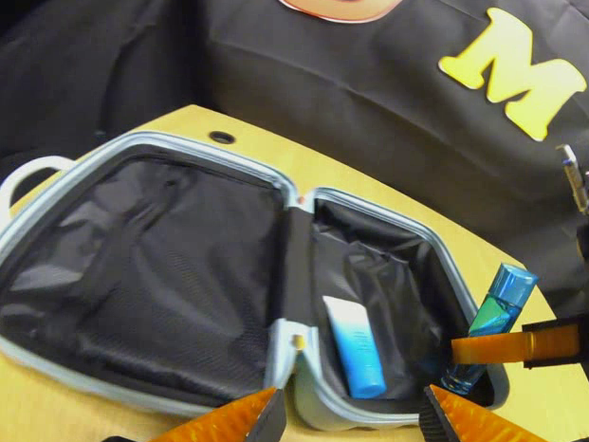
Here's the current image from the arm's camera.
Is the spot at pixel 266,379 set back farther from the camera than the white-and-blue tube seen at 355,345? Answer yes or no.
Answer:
no
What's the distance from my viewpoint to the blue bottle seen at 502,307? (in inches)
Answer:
approx. 8.6 in
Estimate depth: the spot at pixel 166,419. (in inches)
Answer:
approx. 6.3 in
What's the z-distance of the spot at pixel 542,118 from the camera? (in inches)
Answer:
approx. 21.1 in
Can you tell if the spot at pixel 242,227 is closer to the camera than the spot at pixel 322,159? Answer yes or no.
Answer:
yes
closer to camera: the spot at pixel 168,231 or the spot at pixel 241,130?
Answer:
the spot at pixel 168,231
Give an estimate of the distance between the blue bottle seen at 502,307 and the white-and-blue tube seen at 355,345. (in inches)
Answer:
approx. 5.7 in
